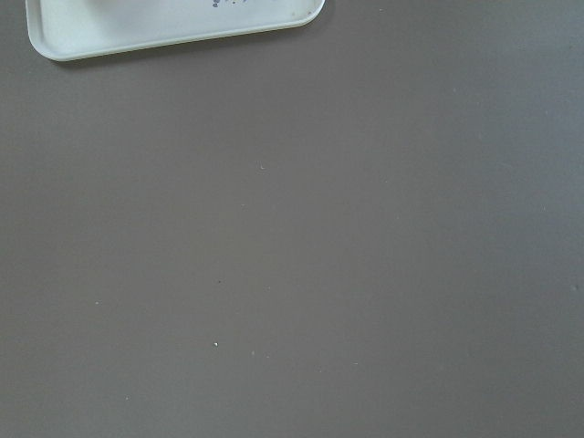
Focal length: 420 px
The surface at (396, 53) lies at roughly 43.1 cm from the camera.
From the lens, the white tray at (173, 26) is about 43.2 cm away.
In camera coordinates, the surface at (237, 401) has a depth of 41.1 cm.
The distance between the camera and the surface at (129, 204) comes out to 42.6 cm.
